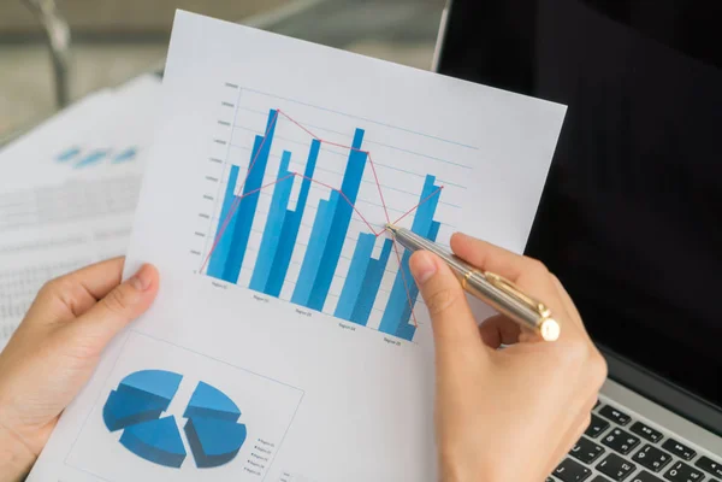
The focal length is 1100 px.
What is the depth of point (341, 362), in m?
0.626
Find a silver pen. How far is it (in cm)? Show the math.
Pixel: (487, 287)
Opposite edges: (386, 224), (560, 331)
Size in pixels = sqrt((560 - 386)^2 + (331 - 224)^2) = 204 px
True size: about 10.5 cm
Distance from the camera = focal length * true size / size in pixels = 1100 * 10.5 / 204 = 56.6 cm
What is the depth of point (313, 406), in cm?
62.6
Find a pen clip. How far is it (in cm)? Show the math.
Pixel: (518, 293)
Opposite edges: (484, 272), (550, 315)
Size in pixels = sqrt((550 - 484)^2 + (315 - 272)^2) = 79 px
True size: about 4.0 cm
Distance from the camera = focal length * true size / size in pixels = 1100 * 4.0 / 79 = 55.7 cm
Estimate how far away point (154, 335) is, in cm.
65.6
